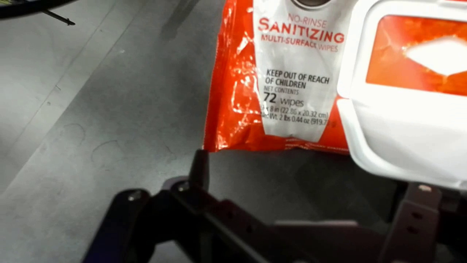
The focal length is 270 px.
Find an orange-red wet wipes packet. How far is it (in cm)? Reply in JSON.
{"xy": [236, 110], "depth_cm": 18.0}
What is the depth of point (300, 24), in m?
0.160
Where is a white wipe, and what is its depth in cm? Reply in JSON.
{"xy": [439, 54], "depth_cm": 15.9}
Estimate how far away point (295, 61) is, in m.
0.165
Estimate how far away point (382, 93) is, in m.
0.165
